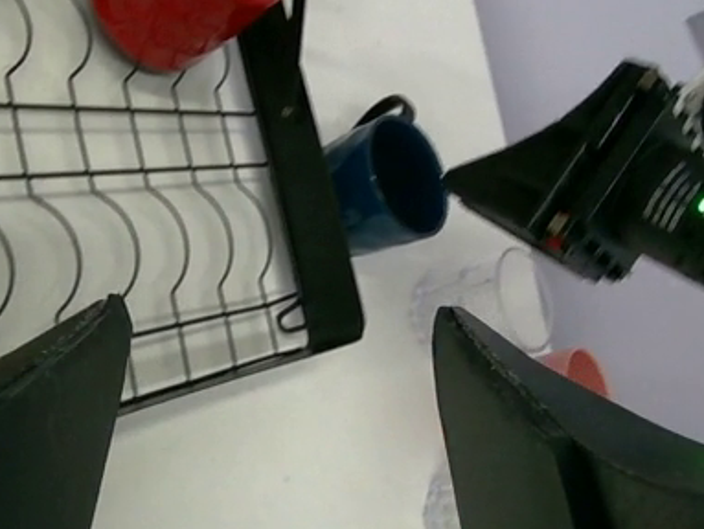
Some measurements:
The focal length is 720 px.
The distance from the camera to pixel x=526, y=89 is 85 cm.
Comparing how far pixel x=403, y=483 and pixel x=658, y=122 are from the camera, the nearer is pixel x=658, y=122.
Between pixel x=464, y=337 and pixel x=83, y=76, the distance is 35 cm.
